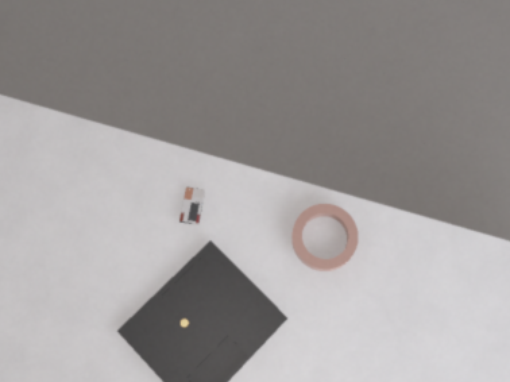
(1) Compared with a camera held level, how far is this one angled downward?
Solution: 74 deg
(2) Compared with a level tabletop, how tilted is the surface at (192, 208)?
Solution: 1 deg
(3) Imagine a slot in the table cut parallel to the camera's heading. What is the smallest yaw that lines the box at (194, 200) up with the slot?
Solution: 12 deg
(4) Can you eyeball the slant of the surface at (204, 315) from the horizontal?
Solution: 0 deg
